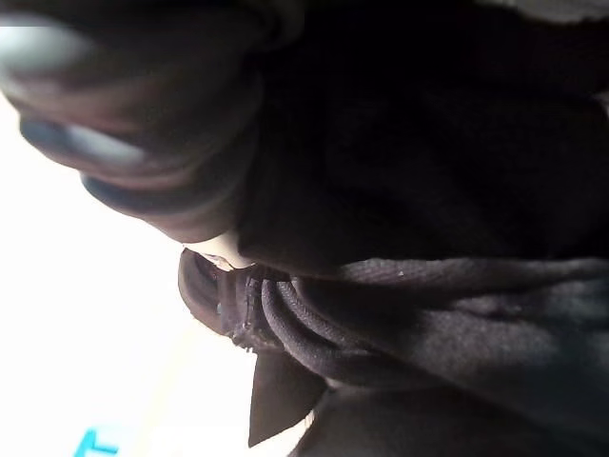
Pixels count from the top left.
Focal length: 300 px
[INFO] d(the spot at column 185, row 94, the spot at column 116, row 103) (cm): 1.3
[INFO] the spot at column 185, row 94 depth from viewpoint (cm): 6.4
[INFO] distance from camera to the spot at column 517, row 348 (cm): 7.5
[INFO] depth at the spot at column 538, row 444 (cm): 8.1
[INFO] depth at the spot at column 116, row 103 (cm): 6.0
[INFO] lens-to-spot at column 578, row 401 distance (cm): 7.7
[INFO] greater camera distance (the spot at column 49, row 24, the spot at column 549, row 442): spot at column 549, row 442
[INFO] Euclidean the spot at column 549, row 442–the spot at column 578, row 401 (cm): 1.5
